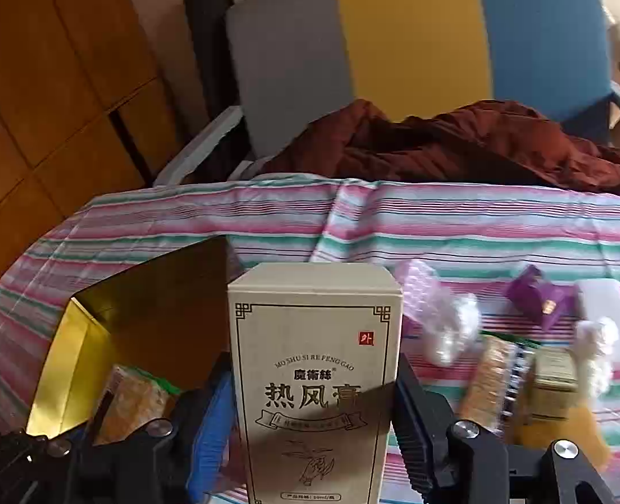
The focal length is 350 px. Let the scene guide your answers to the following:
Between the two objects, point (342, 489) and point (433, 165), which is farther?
point (433, 165)

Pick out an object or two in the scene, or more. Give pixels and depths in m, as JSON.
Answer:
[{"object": "striped tablecloth", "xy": [541, 233], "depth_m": 0.353}, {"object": "white block", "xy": [605, 319], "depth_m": 0.205}, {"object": "beige carton", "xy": [315, 393], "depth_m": 0.098}, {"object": "chair", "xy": [416, 38], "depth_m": 0.769}]

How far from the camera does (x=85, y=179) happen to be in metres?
1.027

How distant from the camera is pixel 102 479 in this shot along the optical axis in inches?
2.19

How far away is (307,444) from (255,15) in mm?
1120

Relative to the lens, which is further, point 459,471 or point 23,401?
point 23,401

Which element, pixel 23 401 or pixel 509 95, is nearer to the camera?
pixel 23 401

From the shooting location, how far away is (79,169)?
1004 mm

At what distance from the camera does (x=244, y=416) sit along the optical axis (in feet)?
0.333

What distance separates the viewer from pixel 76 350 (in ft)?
1.336

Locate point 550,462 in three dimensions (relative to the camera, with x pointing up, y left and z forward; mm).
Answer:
(-46, -54, 54)

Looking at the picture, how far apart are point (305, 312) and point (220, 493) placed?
24.3 centimetres

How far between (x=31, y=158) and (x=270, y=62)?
0.805 meters

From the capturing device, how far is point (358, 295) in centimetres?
9.6

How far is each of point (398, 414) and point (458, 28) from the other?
3.112ft

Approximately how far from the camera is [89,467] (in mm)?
58

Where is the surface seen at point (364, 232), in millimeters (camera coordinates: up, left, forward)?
(25, -67, 433)

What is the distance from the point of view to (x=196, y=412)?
0.080m
